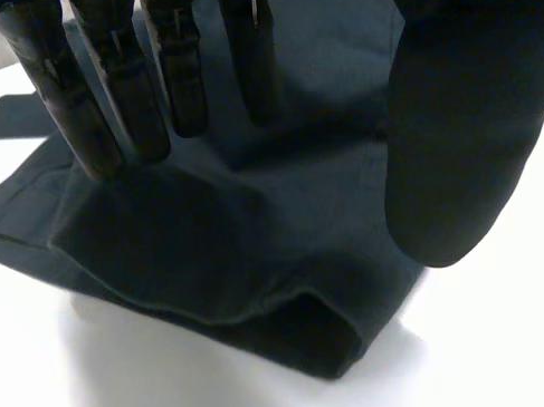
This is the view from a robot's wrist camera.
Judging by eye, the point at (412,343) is 269 mm from the camera.
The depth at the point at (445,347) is 267 mm.
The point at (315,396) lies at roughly 248 mm from the camera.
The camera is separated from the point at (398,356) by 263 mm.
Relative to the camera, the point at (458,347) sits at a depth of 266 mm.
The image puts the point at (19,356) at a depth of 277 mm.
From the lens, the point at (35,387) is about 261 mm away.
